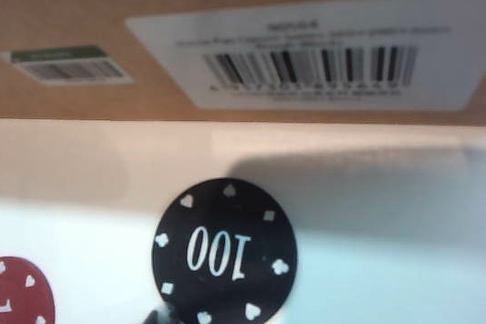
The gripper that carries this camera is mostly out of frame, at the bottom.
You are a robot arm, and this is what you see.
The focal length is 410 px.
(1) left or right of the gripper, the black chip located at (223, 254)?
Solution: right
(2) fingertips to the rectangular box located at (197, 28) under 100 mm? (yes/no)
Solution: yes
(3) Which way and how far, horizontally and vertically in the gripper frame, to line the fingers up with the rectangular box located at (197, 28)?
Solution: right 8 mm, up 62 mm
